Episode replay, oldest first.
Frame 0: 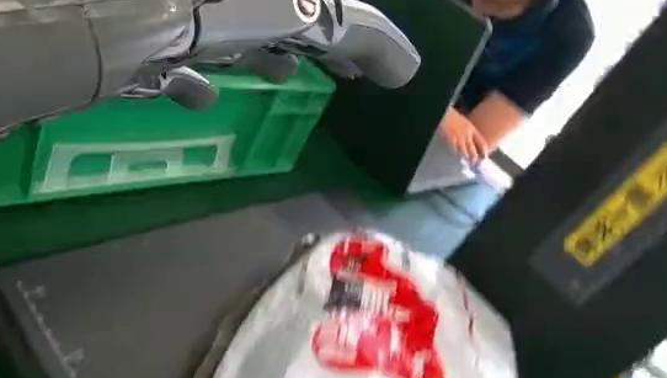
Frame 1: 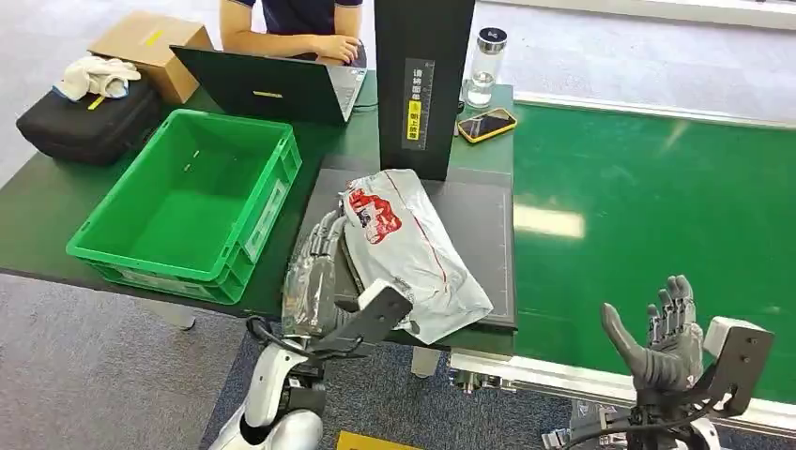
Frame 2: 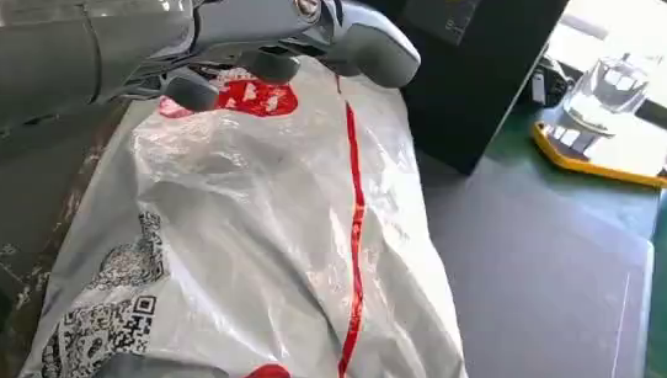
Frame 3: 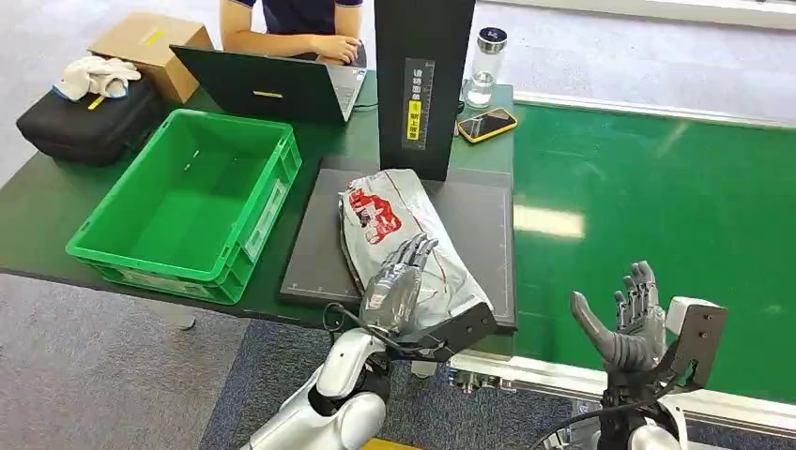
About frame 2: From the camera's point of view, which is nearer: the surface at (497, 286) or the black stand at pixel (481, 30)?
the surface at (497, 286)
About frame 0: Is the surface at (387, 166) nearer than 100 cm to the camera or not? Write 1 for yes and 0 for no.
1
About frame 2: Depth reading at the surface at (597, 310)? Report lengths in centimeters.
33.1 cm
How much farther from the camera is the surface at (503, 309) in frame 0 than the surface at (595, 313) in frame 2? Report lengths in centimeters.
11.9 cm
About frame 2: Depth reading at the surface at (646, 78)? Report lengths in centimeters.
52.8 cm
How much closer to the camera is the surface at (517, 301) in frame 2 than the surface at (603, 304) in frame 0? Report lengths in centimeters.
8.1 cm
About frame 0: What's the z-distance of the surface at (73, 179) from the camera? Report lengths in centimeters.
42.2 cm
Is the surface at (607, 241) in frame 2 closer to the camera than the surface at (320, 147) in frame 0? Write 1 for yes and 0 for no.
1
